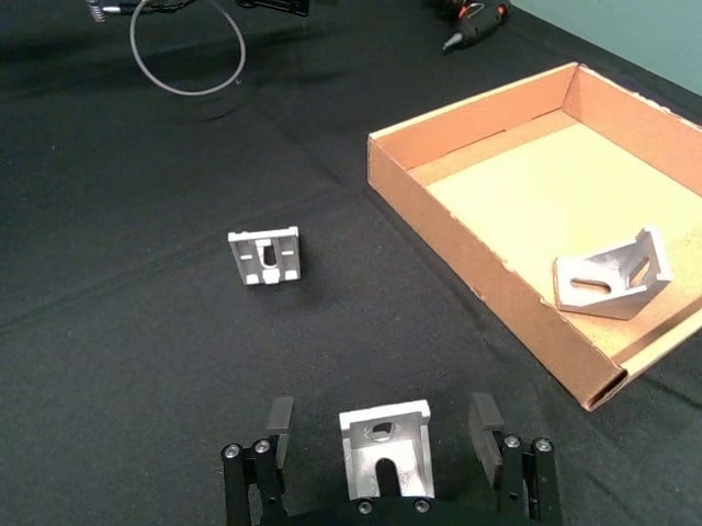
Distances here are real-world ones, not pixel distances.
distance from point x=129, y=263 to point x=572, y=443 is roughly 263 millimeters
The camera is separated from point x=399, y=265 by 266 millimeters.
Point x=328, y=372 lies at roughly 221 millimeters from the camera.
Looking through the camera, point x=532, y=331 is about 221 millimeters away.
